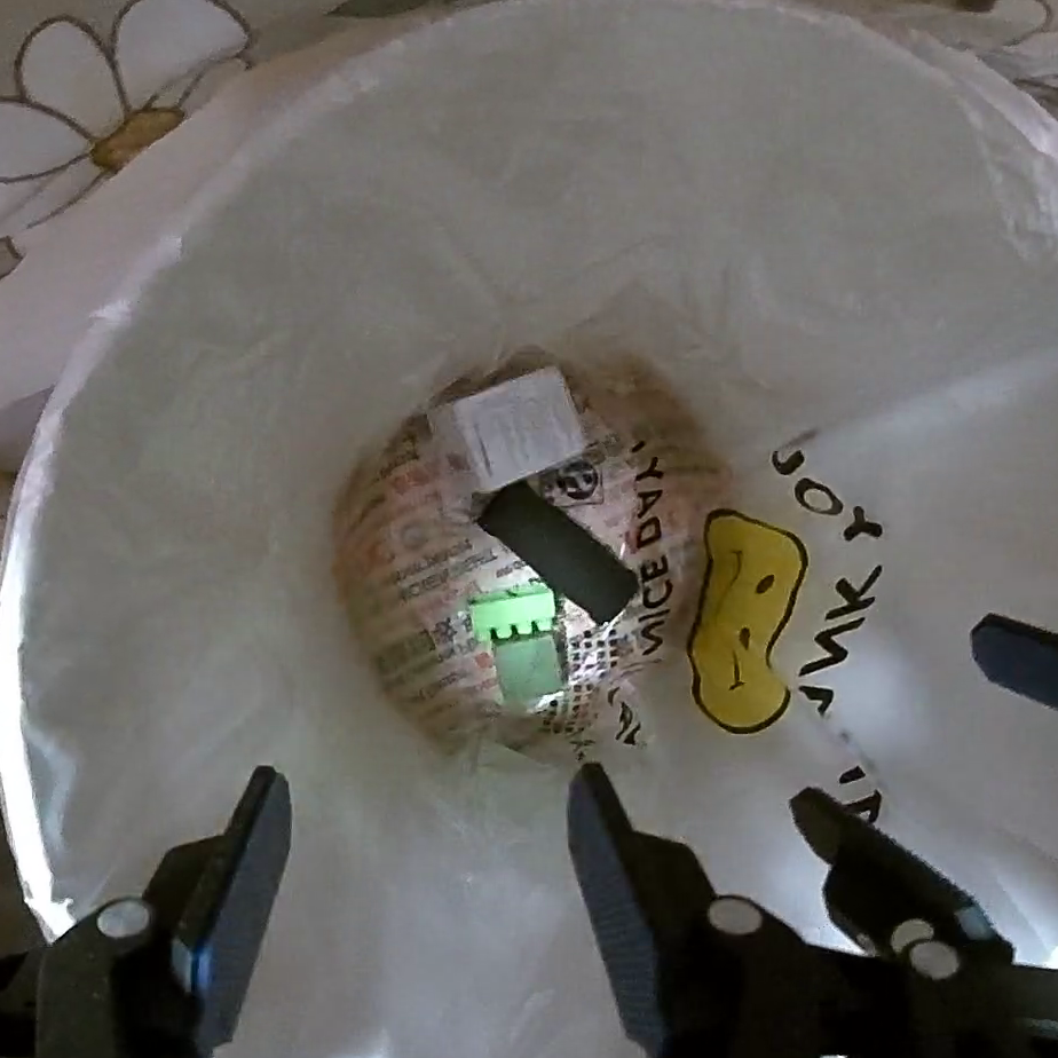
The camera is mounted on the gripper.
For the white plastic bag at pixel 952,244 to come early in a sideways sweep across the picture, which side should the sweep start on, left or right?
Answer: right
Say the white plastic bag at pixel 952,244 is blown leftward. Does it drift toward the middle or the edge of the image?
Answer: the middle
